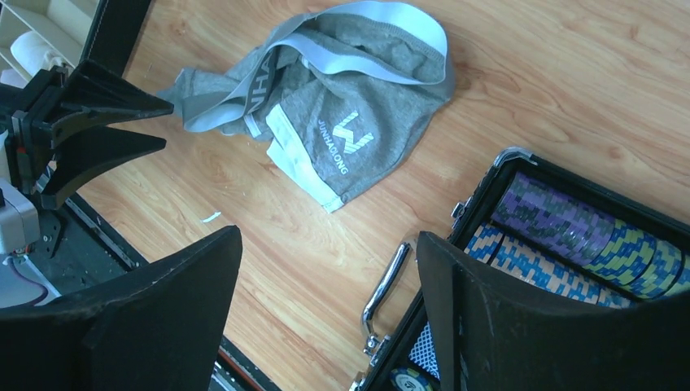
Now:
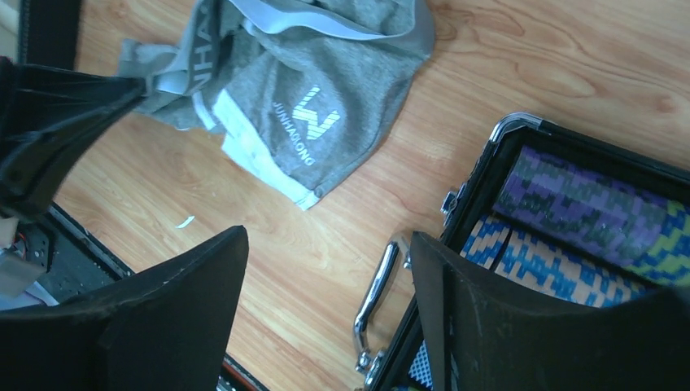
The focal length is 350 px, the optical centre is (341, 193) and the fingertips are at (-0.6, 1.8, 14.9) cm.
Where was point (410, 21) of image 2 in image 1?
[436, 72]
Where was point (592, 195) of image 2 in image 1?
[565, 210]
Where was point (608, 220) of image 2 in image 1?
[574, 229]
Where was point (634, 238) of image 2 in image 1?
[591, 243]
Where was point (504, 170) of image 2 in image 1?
[502, 188]
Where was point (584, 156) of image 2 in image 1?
[560, 183]
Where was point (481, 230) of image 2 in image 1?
[481, 233]
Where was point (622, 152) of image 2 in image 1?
[586, 182]
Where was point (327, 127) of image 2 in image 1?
[362, 145]
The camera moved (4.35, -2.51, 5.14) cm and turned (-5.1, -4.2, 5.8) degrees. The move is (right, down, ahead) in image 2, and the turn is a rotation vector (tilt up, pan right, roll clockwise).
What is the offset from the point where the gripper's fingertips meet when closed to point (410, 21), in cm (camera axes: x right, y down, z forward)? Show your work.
Match in image 1: (436, 72)
Lens distortion: small
Without the rotation = (436, 72) rotated by (5.1, 4.2, -5.8) degrees = (453, 22)
Parallax in x = 453 - 410 = 43 px
Pixels from centre = 453 - 341 = 112 px
Depth = (focal length * move right - pixels from centre * move ahead) / parallax = (350 * 4.35 - 112 * 5.14) / 43 = (1522.5 - 575.68) / 43 = 946.82 / 43 = 22.0 cm
Right of the camera = (x - centre x) * depth / focal length = (410 - 341) * 22.0 / 350 = 4.3 cm
Down from the camera = (y - centre y) * depth / focal length = (21 - 193) * 22.0 / 350 = -10.8 cm
Offset = (right, down, depth) - fingertips = (4.3, -10.8, 22.0) - (-0.6, 1.8, 14.9) = (4.9, -12.6, 7.1) cm
Between the fingers? no
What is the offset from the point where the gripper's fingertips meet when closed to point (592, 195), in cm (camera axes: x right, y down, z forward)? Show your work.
Match in image 1: (565, 210)
Lens distortion: small
Without the rotation = (565, 210) rotated by (5.1, 4.2, -5.8) degrees = (603, 154)
Parallax in y = 154 - 195 = -41 px
Pixels from centre = 154 - 193 = -39 px
Depth = (focal length * move down - pixels from centre * move ahead) / parallax = (350 * (-2.51) - (-39) * 5.14) / (-41) = (-878.5 - (-200.46)) / (-41) = -678.04 / (-41) = 16.5 cm
Right of the camera: about 12.0 cm
Down from the camera: about 0.1 cm
Offset = (right, down, depth) - fingertips = (12.0, 0.1, 16.5) - (-0.6, 1.8, 14.9) = (12.6, -1.7, 1.6) cm
Between the fingers? no
